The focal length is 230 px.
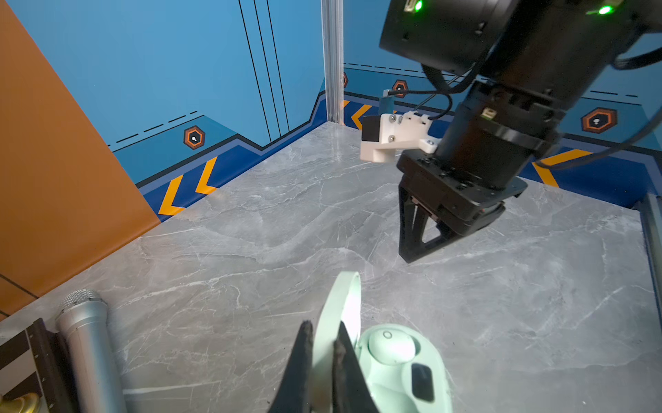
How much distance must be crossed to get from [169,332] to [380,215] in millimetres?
371

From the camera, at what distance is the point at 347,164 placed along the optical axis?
576mm

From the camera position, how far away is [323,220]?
44.7cm

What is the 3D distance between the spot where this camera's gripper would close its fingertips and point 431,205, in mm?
117

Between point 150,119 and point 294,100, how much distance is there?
0.36 metres

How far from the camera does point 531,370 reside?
0.846ft

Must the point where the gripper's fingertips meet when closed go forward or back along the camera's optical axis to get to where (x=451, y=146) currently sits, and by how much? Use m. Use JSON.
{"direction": "forward", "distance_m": 0.076}

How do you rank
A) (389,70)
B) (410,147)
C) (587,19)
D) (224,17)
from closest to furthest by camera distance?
(587,19)
(410,147)
(224,17)
(389,70)

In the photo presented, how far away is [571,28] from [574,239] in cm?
40.7

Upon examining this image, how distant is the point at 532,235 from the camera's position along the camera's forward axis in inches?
15.22

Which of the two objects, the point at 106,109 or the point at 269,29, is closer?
the point at 106,109

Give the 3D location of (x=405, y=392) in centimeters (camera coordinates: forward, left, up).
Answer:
(9.1, -3.3, -7.0)

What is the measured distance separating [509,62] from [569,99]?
0.04 metres

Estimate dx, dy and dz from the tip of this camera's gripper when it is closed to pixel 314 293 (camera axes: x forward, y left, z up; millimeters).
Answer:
(246, 12, -74)

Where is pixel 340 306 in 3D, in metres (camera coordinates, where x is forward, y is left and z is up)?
(0.094, -0.007, -0.039)

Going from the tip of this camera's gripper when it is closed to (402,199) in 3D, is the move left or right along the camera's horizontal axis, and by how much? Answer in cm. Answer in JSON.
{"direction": "right", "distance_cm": 7.2}

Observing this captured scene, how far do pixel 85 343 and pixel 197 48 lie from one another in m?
0.46

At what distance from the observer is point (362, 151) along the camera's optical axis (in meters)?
0.26

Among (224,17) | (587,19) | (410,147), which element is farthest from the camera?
(224,17)

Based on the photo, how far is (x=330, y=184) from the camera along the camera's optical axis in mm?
523

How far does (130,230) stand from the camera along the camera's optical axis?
45.9cm

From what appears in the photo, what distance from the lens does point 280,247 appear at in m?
0.41

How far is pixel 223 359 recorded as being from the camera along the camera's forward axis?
0.939 ft

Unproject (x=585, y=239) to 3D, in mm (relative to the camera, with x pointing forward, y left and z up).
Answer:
(374, -424, -57)

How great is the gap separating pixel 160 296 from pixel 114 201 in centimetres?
20.1

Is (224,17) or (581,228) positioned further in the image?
(224,17)

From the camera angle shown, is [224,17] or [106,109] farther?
[224,17]
